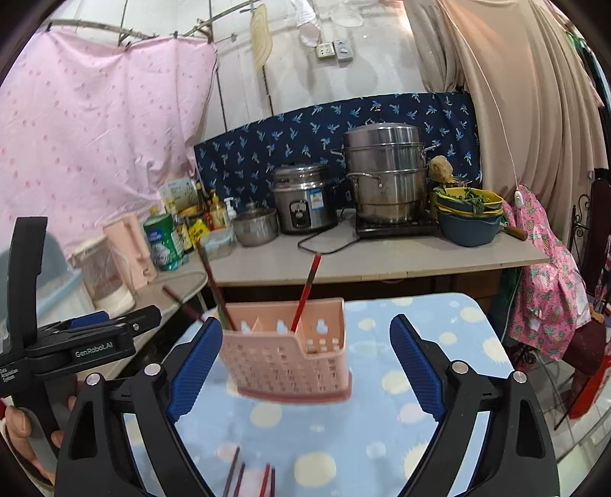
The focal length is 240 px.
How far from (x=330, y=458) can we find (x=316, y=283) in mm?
430

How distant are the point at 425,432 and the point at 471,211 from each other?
0.548 m

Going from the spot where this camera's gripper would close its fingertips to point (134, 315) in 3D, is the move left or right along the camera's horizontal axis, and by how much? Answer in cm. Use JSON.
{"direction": "left", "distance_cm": 13.1}

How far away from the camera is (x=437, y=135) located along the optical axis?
83.3cm

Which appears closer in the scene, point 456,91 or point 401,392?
point 401,392

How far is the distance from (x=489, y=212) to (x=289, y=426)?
677 millimetres

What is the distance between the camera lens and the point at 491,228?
21.03 inches

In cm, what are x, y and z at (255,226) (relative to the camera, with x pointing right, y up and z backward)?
(-19.0, 11.2, -85.6)

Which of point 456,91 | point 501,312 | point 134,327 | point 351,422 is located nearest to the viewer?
point 134,327

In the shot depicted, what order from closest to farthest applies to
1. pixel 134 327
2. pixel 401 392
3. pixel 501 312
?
pixel 134 327
pixel 401 392
pixel 501 312

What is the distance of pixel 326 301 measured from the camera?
302mm

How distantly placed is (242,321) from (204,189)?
41.97 inches

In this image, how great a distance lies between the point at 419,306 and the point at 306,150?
2.772ft

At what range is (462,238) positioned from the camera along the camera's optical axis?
23.08 inches

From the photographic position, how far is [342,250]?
2.349 feet

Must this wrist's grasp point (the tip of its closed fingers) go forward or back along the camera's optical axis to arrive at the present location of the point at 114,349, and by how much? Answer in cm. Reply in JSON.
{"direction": "back", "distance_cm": 3.5}

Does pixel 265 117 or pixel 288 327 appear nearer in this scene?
pixel 288 327

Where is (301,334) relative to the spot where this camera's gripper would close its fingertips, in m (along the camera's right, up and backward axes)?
(-0.008, -0.071, -0.187)

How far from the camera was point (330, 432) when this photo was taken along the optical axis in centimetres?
25.1

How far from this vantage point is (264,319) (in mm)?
328

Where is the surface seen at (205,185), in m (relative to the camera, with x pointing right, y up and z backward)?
(-0.565, 0.394, -1.192)

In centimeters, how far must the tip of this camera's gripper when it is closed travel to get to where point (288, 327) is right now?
20.8

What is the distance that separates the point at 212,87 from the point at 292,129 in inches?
24.34

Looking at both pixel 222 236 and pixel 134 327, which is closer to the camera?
pixel 134 327

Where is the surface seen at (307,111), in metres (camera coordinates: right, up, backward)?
(0.004, 0.655, -0.922)

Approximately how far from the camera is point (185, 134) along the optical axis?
97.7cm

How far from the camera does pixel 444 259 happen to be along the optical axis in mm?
556
